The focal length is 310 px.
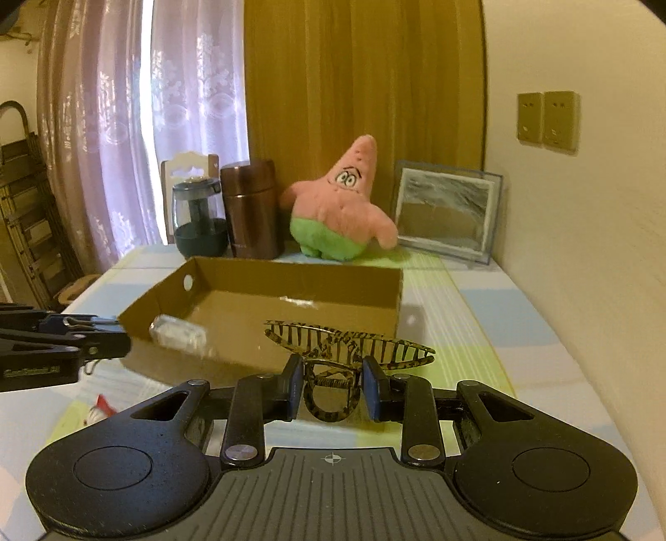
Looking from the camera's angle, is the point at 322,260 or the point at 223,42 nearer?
the point at 322,260

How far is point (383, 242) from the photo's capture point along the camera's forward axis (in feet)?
1.788

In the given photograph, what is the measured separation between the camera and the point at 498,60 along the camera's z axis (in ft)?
1.374

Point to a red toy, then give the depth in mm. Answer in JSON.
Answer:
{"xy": [100, 410], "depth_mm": 222}

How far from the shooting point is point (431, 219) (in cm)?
57.3

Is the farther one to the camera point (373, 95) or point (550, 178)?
point (373, 95)

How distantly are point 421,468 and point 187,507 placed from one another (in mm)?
45

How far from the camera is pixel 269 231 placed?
586 millimetres

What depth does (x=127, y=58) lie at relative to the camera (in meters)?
1.016

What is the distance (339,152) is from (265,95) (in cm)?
19.6

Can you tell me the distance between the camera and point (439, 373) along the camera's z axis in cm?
32.3

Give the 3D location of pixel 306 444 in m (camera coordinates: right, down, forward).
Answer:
(-0.024, 0.140, 0.254)

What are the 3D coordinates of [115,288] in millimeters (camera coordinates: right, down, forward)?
(-434, 2, 512)

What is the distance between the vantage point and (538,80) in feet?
1.054

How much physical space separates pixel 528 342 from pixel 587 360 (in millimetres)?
91

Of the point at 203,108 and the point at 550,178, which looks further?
the point at 203,108

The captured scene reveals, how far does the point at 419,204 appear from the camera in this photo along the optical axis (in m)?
0.578

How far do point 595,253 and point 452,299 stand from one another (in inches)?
9.07
